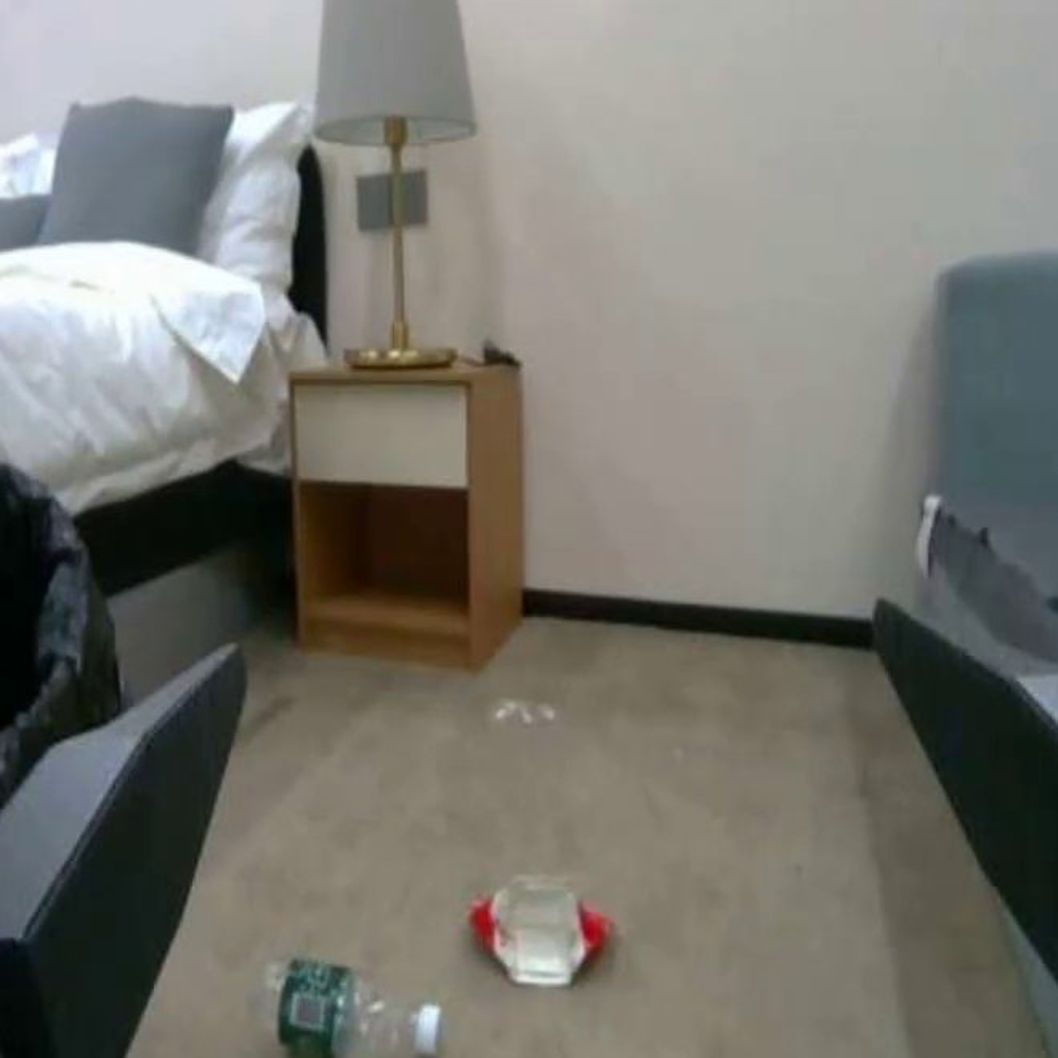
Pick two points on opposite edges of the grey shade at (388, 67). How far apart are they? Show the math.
Physical size: about 27.3 cm
Edges: (319, 67), (467, 67)
Size in the image = 467 - 319 = 148 px
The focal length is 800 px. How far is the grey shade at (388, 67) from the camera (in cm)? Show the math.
Depth = focal length * physical size / size in the image = 800 * 27.3 / 148 = 147.6 cm
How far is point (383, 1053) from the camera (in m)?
0.736
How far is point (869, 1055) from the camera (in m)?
0.731
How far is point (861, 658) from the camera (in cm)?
158.4
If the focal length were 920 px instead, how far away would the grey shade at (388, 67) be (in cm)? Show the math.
Depth = focal length * physical size / size in the image = 920 * 27.3 / 148 = 169.7 cm
